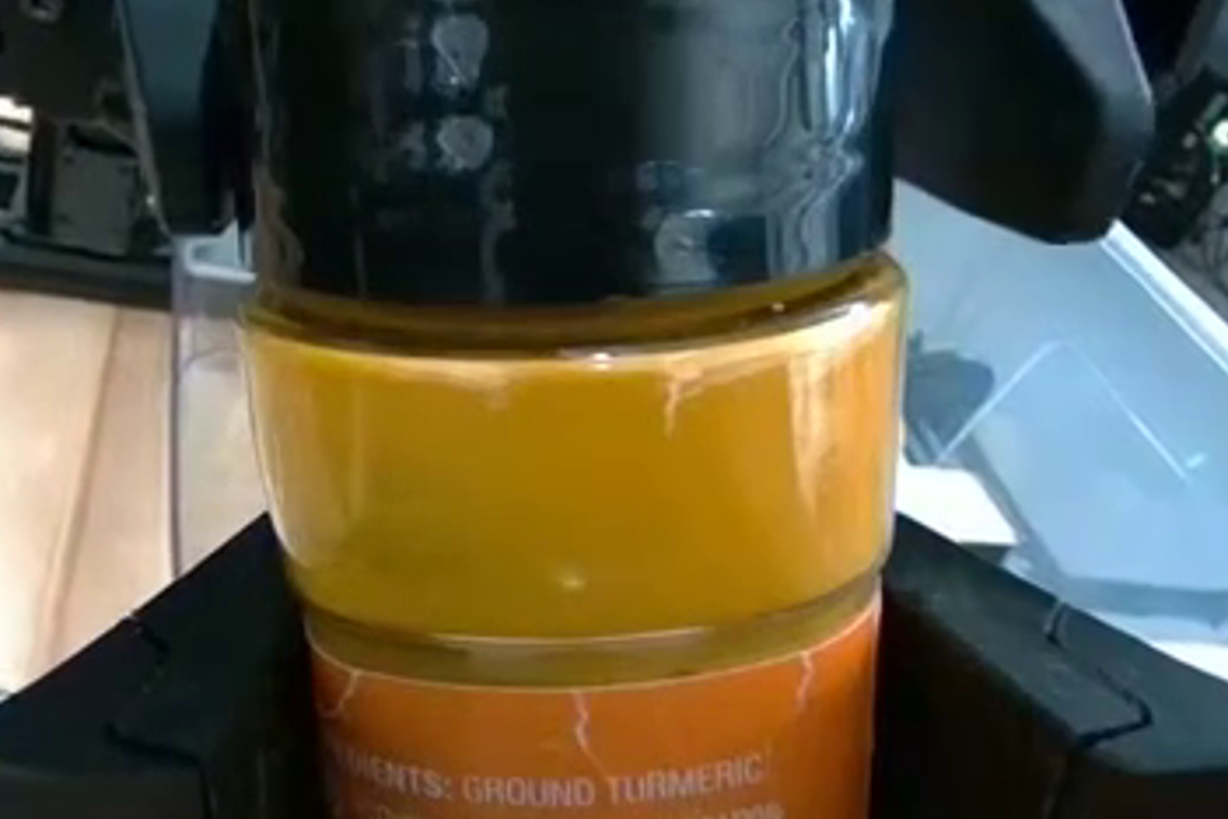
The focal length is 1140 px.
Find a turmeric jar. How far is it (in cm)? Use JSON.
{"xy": [575, 313], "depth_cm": 6.3}
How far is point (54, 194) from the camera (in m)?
0.435
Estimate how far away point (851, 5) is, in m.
0.065
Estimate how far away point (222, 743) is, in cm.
6.1
